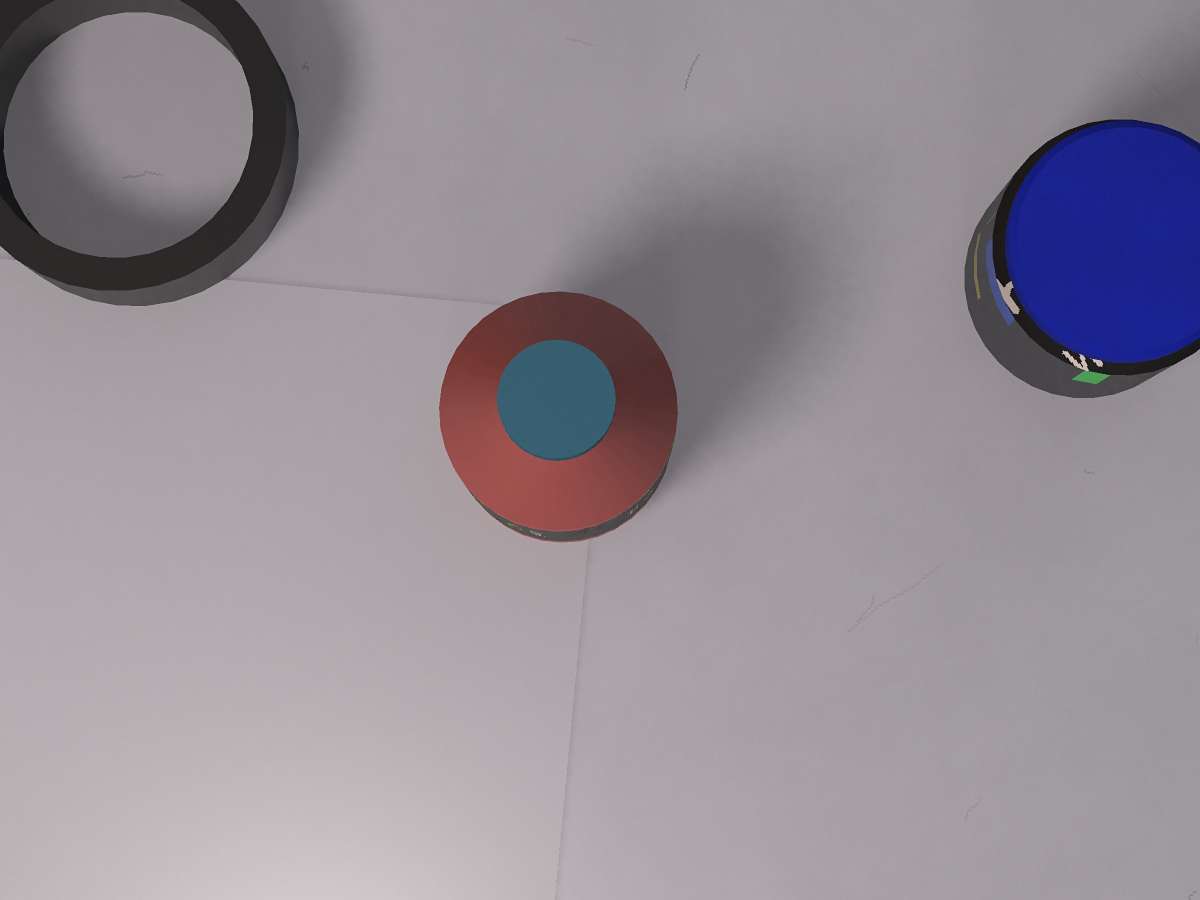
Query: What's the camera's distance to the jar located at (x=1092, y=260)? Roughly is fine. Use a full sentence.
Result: The jar located at (x=1092, y=260) lies at roughly 112 centimeters from the camera.
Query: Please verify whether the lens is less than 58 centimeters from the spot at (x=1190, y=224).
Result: No.
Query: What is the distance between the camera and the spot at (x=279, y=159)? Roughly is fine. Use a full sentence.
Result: The distance between the camera and the spot at (x=279, y=159) comes out to 119 centimeters.
